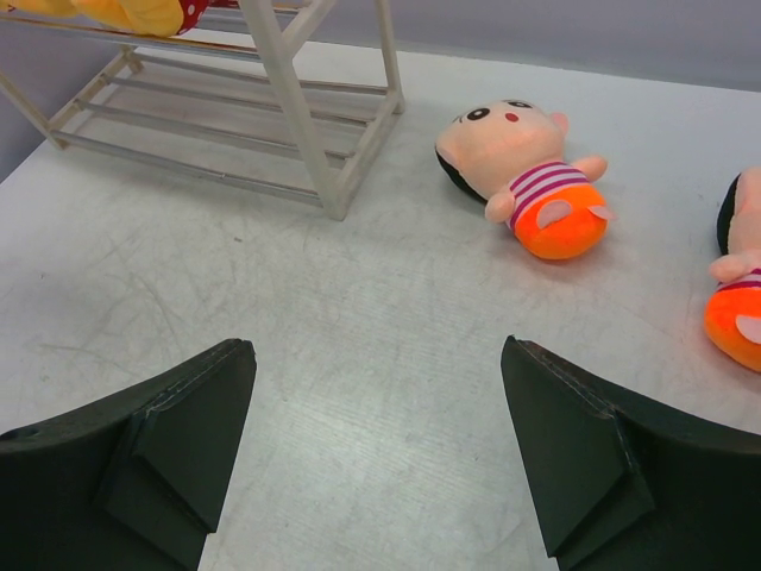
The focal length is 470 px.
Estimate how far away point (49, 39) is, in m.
0.65
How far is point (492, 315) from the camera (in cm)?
41.5
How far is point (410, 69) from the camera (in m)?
0.62
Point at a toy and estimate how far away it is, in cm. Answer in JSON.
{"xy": [501, 151], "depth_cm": 40.7}
